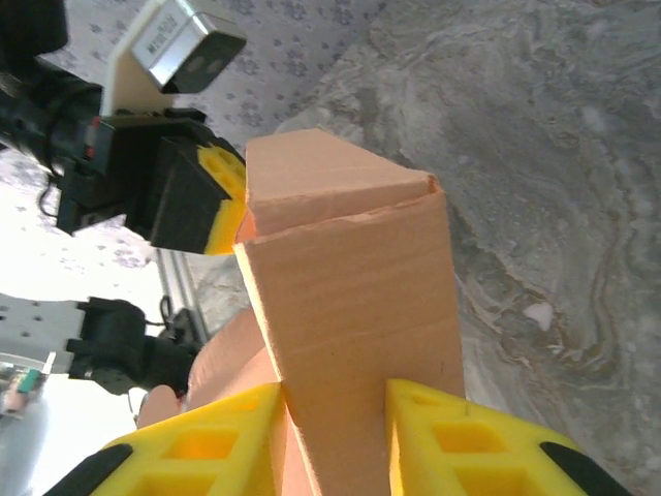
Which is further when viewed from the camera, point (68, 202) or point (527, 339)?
point (527, 339)

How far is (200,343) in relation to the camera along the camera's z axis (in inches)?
20.91

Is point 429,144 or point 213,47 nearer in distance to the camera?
point 213,47

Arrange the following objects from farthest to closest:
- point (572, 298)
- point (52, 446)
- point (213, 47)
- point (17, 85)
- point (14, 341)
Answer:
point (52, 446) → point (14, 341) → point (572, 298) → point (17, 85) → point (213, 47)

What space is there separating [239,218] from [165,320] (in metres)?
0.454

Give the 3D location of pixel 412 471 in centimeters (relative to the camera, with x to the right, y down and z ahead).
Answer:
(1.3, 3.6, 6.5)

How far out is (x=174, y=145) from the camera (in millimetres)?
207

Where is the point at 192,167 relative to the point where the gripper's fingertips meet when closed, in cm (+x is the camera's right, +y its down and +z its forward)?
(-7.1, -7.6, 11.0)

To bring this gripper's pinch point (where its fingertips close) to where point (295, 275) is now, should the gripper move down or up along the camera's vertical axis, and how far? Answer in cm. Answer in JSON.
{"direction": "up", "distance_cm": 3.0}

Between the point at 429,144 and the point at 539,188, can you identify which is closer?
the point at 539,188

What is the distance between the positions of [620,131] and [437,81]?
224 mm

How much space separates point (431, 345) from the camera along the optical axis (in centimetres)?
9.0

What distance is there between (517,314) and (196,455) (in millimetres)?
286

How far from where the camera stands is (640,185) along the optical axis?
0.967ft

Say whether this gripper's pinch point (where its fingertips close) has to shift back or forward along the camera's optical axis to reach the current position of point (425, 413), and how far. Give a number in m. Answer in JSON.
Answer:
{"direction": "back", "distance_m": 0.020}

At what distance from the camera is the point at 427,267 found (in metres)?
0.083

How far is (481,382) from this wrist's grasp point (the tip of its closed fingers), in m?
0.243

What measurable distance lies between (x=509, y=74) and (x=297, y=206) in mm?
434

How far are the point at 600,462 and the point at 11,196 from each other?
76.0 cm

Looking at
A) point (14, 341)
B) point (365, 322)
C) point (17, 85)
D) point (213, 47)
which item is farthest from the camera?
point (14, 341)

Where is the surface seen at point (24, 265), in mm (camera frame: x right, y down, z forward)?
(-507, 27, 657)

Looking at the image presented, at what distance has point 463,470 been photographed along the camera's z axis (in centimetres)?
5.8

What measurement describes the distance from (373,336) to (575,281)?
267 mm

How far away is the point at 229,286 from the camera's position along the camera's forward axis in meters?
0.554

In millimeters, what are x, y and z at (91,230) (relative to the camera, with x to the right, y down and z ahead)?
(-407, -30, 677)

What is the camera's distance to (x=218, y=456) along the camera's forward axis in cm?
7.3

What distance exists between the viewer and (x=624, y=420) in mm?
240
